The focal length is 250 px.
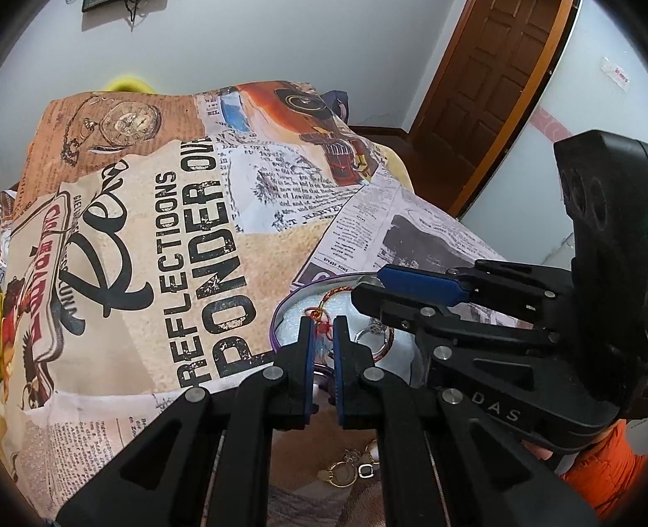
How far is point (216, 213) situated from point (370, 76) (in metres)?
1.738

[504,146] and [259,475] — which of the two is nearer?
[259,475]

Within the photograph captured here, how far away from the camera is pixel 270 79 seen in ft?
3.594

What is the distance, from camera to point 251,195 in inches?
9.45

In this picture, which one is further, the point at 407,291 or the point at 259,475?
the point at 407,291

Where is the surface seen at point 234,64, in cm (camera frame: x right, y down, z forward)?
(-45.1, -99.0, 92.3)

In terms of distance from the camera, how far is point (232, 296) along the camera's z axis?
0.184m

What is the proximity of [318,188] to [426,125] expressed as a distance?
1963mm

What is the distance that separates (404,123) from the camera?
6.316 ft

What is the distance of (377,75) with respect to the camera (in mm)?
1386

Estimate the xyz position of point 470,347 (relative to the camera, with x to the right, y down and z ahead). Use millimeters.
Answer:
(60, 35, 88)

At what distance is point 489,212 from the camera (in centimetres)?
102.7

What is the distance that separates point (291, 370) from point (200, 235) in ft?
0.550

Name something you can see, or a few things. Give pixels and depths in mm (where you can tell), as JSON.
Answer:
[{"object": "red string bracelet", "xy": [322, 315]}, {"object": "wooden door", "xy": [491, 97], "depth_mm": 1169}]

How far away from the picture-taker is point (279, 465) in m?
0.113

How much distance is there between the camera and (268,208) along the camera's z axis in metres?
0.241

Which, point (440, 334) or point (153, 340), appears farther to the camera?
point (153, 340)

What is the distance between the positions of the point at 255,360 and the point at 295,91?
67.1 centimetres
